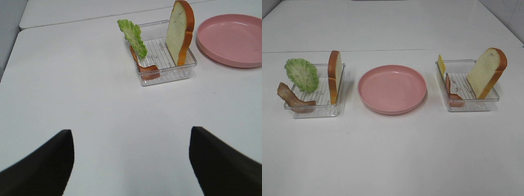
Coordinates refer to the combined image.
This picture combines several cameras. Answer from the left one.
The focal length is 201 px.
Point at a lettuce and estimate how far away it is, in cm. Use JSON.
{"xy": [133, 36], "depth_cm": 53.5}
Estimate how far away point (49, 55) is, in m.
0.573
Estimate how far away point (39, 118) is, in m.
0.433
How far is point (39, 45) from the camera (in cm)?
60.9
